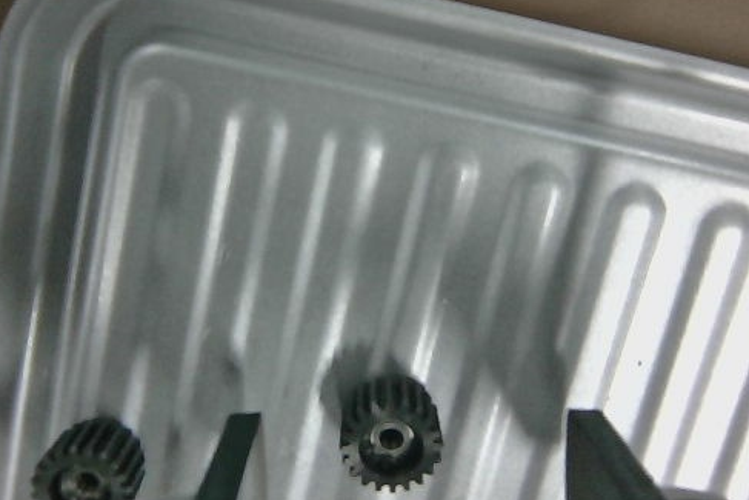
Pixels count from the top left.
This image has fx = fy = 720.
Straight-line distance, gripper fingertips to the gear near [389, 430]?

13 millimetres

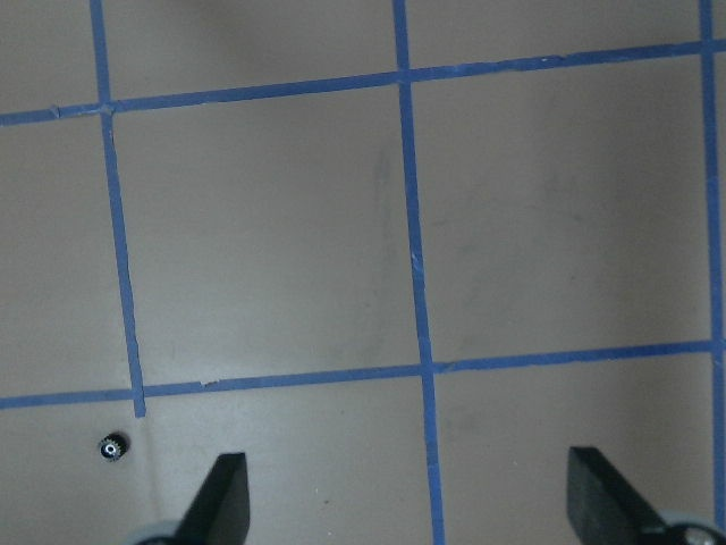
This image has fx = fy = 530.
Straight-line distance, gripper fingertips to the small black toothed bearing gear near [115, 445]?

374 millimetres

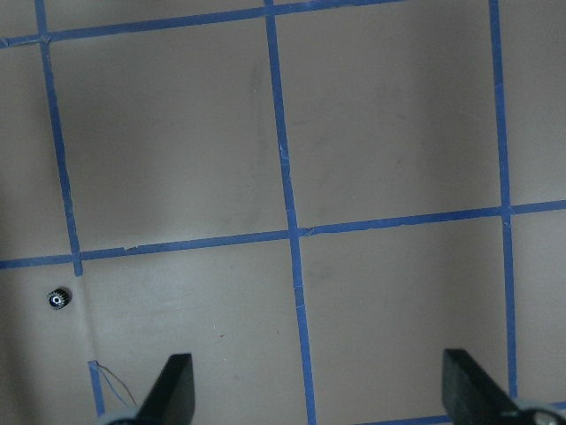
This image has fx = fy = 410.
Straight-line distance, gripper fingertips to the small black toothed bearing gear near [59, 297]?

400 millimetres

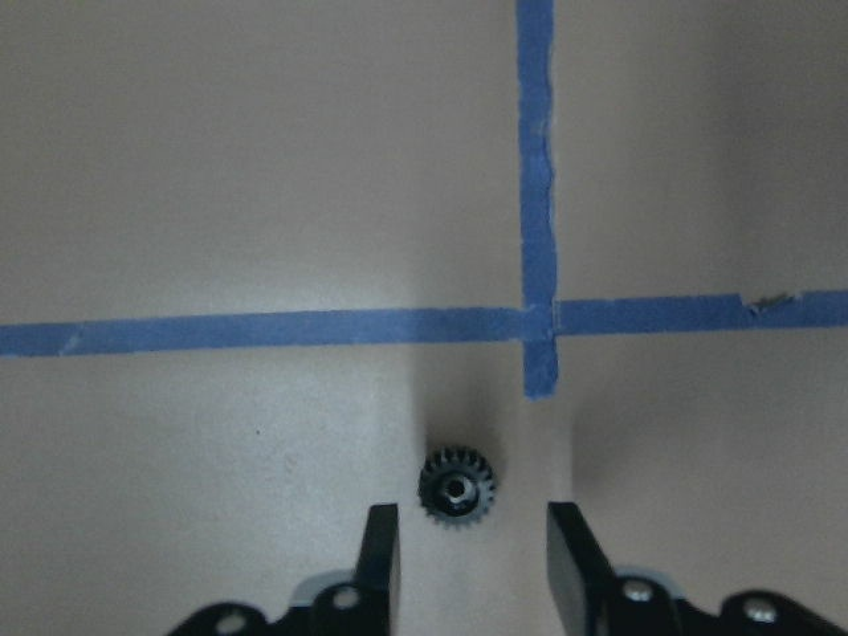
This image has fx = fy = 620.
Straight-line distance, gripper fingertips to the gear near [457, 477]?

20 millimetres

